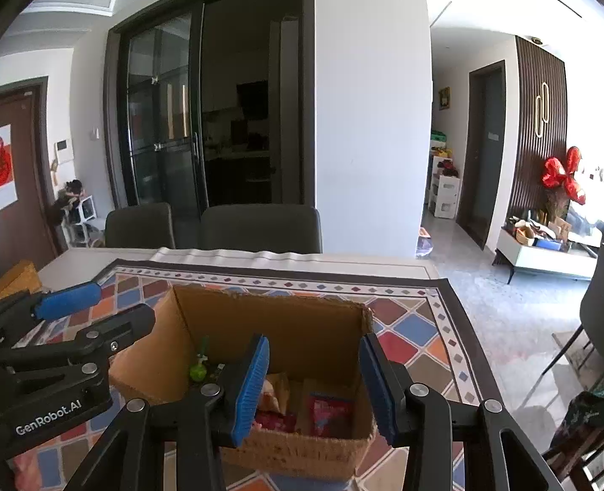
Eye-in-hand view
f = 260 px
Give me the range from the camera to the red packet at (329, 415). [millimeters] Estimated at 244 millimeters.
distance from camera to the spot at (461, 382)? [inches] Approximately 12 inches.
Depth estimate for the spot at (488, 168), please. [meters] I'd say 2.30 meters.
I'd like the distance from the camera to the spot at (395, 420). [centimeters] The depth is 6 centimeters.
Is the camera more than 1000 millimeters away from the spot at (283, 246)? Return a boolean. False
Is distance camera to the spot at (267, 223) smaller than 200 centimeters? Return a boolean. True
